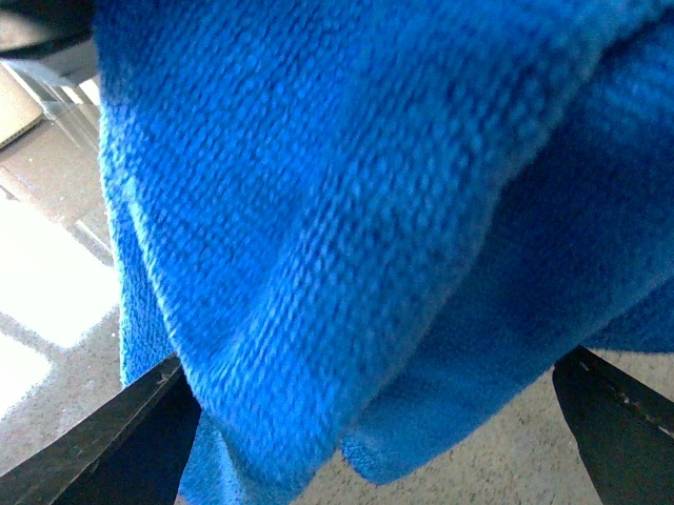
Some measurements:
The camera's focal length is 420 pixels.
<question>What depth would a depth sensor at the camera report for pixel (437, 424)?
[A] 27.4 cm
[B] 16.4 cm
[C] 9.8 cm
[D] 5.8 cm</question>
<answer>C</answer>
<question>How far off is pixel (183, 422) from whoever took this picture?
[A] 4.3 cm
[B] 8.7 cm
[C] 6.1 cm
[D] 12.5 cm</question>
<answer>B</answer>
<question>Compare pixel (499, 451) with pixel (98, 37): which one is closer to the camera?
[A] pixel (499, 451)
[B] pixel (98, 37)</question>
<answer>B</answer>
<question>What's the distance from my viewpoint to pixel (586, 202)?
[A] 6.2 cm
[B] 16.6 cm
[C] 3.8 cm
[D] 10.1 cm</question>
<answer>A</answer>
